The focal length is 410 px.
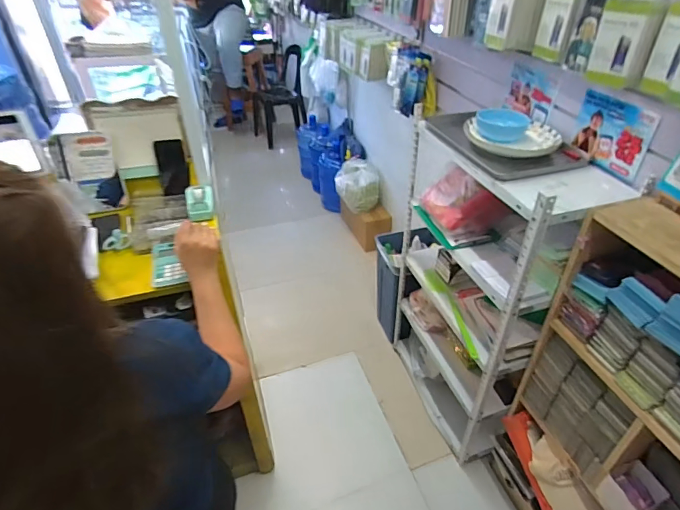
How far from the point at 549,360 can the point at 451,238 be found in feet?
1.37

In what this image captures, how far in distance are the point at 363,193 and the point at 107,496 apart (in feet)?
6.11

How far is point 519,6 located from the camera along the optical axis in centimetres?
92.9

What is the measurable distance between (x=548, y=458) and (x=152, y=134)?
139.8 cm

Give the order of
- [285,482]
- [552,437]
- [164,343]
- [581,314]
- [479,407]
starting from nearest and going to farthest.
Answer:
[164,343] → [581,314] → [552,437] → [479,407] → [285,482]

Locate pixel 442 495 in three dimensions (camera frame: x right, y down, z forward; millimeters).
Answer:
(355, 822, 1383)

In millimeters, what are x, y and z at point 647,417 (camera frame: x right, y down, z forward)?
(632, 334, 786)

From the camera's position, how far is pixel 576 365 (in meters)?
0.96

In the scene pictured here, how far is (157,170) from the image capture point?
1.19 m

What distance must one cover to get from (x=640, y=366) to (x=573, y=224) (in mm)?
331

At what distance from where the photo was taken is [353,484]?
1446 mm

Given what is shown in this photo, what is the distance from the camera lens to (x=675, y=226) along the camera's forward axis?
72.3cm

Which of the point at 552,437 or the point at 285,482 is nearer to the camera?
the point at 552,437

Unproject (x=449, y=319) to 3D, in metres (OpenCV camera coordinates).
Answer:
(0.359, 0.209, 1.313)

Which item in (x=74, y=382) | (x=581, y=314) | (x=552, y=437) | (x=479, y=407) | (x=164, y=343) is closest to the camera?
(x=74, y=382)

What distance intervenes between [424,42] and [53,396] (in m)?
1.51

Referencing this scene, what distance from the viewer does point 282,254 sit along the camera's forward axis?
2.53 m

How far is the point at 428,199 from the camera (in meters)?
1.23

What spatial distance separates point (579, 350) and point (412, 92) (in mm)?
1064

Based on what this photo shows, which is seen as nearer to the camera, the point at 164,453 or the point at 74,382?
the point at 74,382

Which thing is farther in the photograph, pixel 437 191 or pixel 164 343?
pixel 437 191

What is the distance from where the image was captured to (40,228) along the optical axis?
1.586 ft

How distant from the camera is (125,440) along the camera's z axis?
1.819 ft
